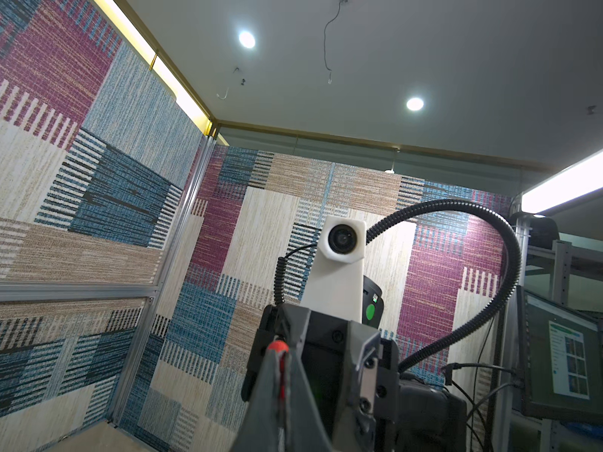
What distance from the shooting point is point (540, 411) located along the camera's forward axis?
1.748ft

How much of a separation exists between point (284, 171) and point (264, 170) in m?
0.076

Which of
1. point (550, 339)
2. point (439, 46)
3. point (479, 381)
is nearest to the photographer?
point (550, 339)

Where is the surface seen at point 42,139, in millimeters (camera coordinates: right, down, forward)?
(-503, -157, 452)

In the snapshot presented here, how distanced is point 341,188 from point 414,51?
139.5cm

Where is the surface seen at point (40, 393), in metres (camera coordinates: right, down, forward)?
(-0.631, 0.379, 0.576)

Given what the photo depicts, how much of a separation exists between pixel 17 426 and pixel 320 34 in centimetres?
211.8

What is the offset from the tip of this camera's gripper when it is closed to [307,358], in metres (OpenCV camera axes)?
(0.010, 0.037, 0.081)

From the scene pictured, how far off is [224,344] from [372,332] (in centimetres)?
73.0

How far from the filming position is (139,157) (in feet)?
2.189

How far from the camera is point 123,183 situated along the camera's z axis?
64.1 centimetres

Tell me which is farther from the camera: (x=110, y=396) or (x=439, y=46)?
(x=439, y=46)

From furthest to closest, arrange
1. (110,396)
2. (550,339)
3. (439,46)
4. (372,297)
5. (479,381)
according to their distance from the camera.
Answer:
1. (439,46)
2. (110,396)
3. (479,381)
4. (550,339)
5. (372,297)

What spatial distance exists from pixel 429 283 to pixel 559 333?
0.267 meters

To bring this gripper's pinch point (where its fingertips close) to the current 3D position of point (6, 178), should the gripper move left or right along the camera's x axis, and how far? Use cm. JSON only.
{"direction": "left", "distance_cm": 53.0}

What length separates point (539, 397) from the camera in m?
0.538

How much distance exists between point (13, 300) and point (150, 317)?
0.398m

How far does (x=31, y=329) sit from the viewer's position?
1.731 ft

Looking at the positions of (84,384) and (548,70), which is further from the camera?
(548,70)

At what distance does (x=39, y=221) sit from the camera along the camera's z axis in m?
0.487

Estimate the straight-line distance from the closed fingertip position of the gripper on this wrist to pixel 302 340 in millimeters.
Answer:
68

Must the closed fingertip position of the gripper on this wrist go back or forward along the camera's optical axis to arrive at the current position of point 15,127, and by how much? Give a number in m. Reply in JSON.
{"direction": "forward", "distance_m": 0.315}

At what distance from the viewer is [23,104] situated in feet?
1.357

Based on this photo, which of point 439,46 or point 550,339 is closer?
point 550,339

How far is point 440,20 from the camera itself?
1.465 metres

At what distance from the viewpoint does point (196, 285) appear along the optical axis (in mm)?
835

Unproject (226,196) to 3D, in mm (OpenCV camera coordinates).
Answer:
(-272, -100, 891)
